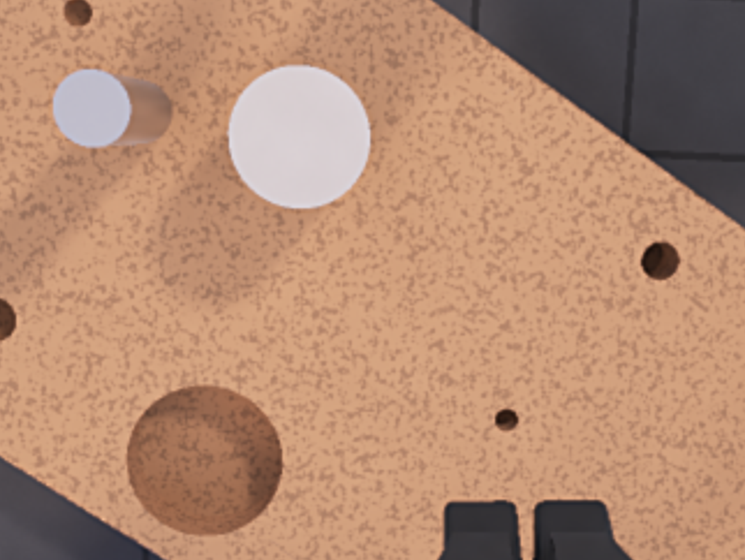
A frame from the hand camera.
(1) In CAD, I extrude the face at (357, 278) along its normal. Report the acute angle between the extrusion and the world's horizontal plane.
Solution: 90°.
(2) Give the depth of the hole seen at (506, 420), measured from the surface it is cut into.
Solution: 6 mm.
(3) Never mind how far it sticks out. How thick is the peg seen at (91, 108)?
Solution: 11 mm.
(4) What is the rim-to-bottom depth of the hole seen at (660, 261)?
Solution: 14 mm.
